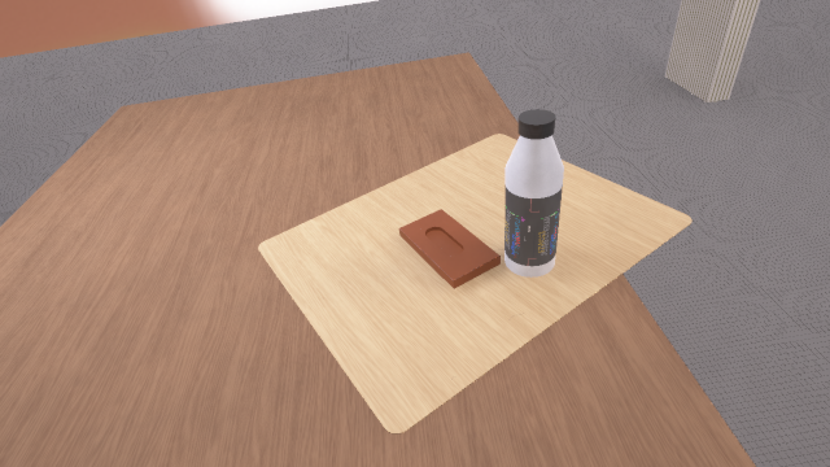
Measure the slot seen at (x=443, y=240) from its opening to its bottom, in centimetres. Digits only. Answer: 0.5
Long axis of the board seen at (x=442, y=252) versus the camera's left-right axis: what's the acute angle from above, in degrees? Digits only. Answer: 59
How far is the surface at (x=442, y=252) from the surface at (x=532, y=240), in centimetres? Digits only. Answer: 9.9
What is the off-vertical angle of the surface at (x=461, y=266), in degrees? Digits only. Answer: 89
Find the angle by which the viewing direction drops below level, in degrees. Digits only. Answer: 38
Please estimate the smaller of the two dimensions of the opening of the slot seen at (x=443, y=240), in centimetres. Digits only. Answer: 2.2
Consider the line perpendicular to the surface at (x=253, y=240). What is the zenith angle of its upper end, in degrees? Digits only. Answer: 1
